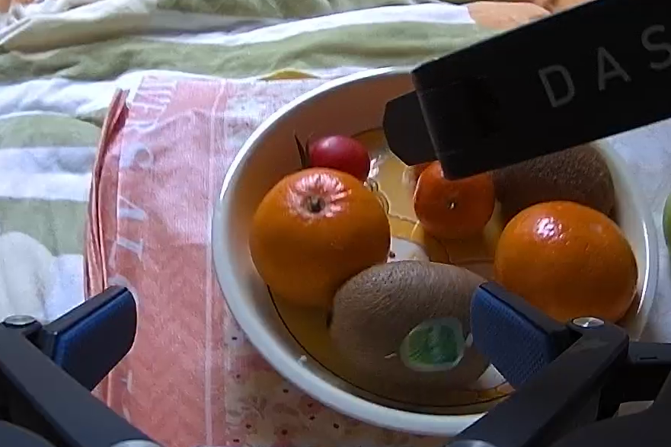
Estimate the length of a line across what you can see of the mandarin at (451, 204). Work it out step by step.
Real size ≈ 3.8 cm
Opposite edges: (412, 195), (492, 214)
Size in the image = √((492 − 412)² + (214 − 195)²) = 82 px
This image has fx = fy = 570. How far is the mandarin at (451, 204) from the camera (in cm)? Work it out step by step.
Depth = focal length × real size / size in the image = 570 × 3.8 / 82 = 26.4 cm
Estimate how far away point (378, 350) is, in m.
0.194
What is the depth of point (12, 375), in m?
0.078
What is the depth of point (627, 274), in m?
0.196
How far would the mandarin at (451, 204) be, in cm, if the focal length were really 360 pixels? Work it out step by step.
Depth = focal length × real size / size in the image = 360 × 3.8 / 82 = 16.7 cm
